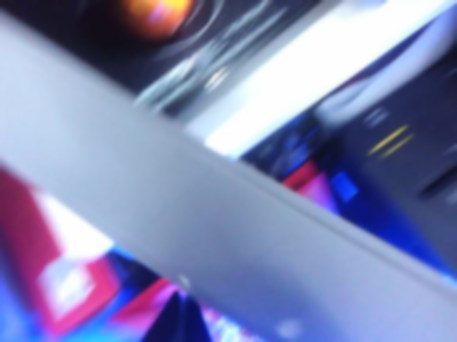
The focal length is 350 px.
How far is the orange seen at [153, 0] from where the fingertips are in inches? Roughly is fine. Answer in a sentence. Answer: Distance is 13 in.
